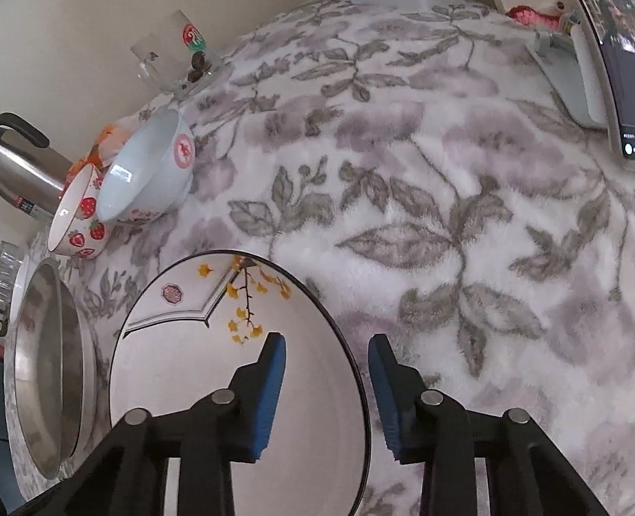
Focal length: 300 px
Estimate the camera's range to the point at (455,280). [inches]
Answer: The camera is 5.1 in from the point at (455,280).
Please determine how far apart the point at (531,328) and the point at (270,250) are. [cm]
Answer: About 14.9 cm, straight-line.
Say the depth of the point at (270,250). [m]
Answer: It's roughly 0.177 m from the lens.
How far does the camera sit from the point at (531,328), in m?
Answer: Roughly 0.107 m.
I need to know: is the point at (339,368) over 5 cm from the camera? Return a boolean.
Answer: True
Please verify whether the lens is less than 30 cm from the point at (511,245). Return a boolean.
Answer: True
